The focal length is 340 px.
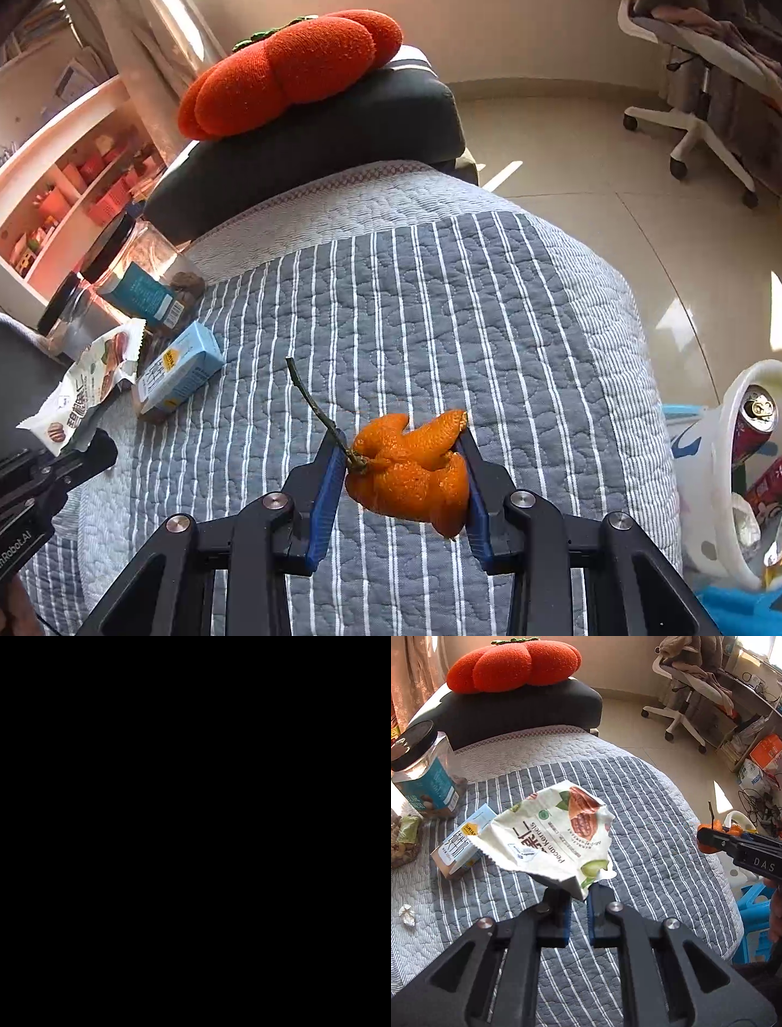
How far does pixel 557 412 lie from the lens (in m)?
0.211

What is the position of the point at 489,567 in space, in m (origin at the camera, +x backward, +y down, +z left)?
(-0.057, 0.055, -0.022)

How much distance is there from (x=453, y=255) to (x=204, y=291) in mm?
316

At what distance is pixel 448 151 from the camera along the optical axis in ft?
1.427

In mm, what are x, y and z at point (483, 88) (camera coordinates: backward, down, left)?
(-1142, -985, -376)

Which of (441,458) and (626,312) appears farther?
(626,312)

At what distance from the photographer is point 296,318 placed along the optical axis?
32.5 cm

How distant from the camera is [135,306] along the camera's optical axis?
30.1 cm

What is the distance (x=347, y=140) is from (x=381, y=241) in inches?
7.55

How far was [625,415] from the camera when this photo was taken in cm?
19.2

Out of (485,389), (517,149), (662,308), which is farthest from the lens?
(517,149)

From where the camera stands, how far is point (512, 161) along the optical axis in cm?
85.1

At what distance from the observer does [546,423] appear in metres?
0.209

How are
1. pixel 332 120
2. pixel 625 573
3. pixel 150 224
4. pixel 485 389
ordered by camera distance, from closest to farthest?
1. pixel 625 573
2. pixel 485 389
3. pixel 150 224
4. pixel 332 120

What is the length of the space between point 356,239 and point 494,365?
0.647ft

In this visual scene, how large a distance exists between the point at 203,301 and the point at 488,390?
35.9cm

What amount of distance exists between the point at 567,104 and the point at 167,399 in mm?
1555

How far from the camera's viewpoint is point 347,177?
436 millimetres

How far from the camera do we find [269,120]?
385mm

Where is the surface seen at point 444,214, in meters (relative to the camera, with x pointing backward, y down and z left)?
(-0.342, -0.110, -0.057)

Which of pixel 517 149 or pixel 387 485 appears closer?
pixel 387 485

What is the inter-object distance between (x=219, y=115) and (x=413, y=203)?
0.923ft
